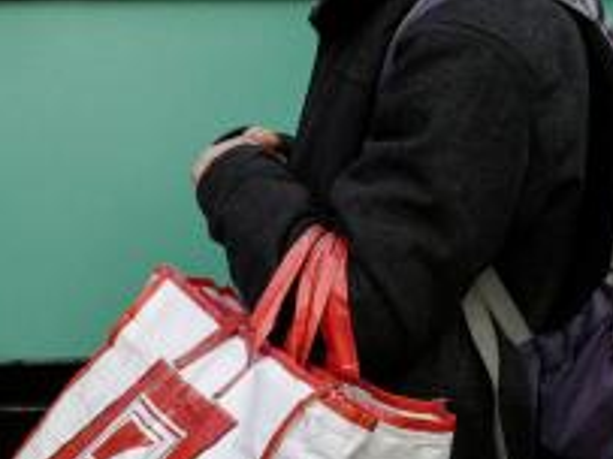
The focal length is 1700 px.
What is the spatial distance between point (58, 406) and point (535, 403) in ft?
1.78

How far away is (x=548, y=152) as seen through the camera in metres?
1.78

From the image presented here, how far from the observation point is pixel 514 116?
173cm

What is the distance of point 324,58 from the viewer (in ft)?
6.55

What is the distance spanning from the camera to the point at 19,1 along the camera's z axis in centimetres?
263

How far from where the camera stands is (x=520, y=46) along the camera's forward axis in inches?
68.7

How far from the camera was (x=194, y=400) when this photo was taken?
1821 mm

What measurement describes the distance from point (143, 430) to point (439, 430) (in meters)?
0.33

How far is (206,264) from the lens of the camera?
2818 mm

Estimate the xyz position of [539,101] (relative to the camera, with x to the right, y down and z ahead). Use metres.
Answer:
(0.23, -0.13, 1.76)

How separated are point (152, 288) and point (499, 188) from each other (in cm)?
45

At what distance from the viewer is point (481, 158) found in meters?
1.73

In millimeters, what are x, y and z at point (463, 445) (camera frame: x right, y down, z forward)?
(171, 237, 1884)

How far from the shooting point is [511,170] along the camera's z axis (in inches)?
68.5

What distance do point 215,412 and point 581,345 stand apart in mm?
416

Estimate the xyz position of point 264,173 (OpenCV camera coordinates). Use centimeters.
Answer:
(-5, -6, 196)

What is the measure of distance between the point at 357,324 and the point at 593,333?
294 mm

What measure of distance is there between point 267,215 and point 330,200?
9 cm
